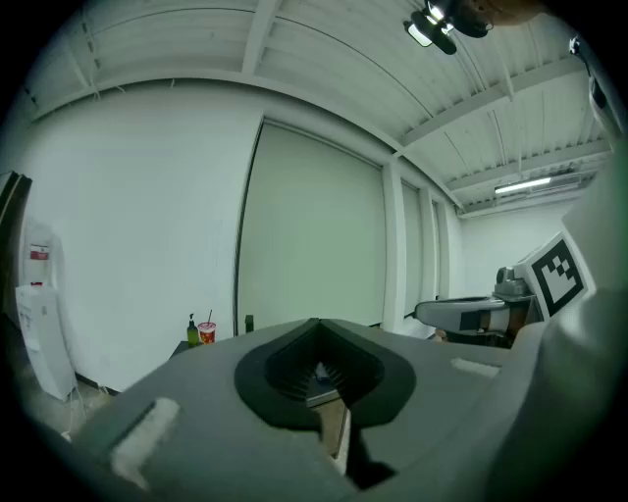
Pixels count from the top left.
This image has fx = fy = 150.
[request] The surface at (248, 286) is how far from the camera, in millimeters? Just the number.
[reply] 997
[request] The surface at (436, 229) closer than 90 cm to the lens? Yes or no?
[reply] no
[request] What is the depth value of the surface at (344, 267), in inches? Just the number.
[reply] 52.8
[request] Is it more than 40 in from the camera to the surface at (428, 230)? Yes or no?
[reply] yes
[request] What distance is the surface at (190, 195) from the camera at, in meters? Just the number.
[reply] 0.716
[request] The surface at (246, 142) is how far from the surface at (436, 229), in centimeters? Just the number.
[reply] 313.2
